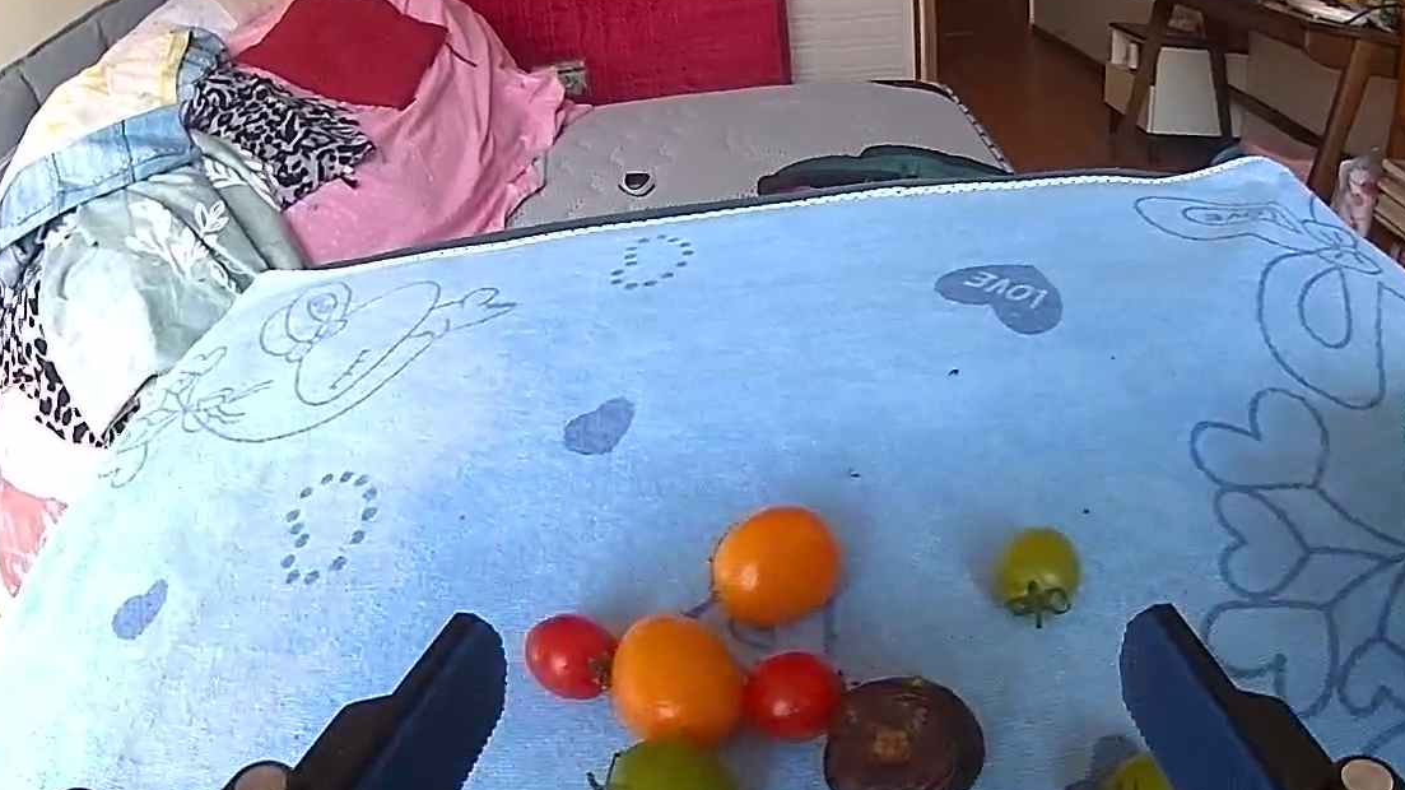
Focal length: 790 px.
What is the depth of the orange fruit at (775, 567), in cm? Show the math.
Actual size ≈ 4.1 cm
Endpoints: (716, 597), (833, 538)
Apparent size = √((833 − 716)² + (597 − 538)²) = 131 px
Depth = focal length × actual size / apparent size = 790 × 4.1 / 131 = 24.7 cm
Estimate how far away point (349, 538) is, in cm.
28.0
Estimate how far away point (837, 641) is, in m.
0.24
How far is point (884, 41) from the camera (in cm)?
312.9
